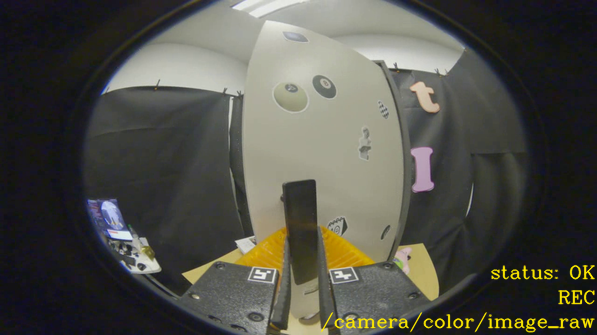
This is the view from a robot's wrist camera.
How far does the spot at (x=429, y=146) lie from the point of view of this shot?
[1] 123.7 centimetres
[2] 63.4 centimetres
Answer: [2] 63.4 centimetres
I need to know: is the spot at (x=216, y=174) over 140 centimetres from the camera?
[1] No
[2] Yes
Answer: [1] No
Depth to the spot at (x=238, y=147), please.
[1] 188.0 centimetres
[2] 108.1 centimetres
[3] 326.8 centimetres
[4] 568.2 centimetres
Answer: [2] 108.1 centimetres
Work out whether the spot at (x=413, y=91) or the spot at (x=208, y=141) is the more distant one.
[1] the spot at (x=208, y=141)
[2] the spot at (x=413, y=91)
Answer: [1] the spot at (x=208, y=141)
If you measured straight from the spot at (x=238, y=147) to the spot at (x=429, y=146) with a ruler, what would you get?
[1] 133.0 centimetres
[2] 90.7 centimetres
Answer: [1] 133.0 centimetres
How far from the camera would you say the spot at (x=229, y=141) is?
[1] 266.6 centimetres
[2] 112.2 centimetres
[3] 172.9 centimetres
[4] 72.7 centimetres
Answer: [2] 112.2 centimetres
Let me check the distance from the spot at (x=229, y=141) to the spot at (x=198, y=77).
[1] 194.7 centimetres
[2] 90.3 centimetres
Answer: [2] 90.3 centimetres
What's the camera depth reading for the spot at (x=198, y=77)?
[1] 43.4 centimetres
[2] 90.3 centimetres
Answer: [2] 90.3 centimetres
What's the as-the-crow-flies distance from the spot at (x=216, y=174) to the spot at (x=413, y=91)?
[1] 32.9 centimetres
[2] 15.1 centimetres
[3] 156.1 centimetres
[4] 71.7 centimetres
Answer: [3] 156.1 centimetres
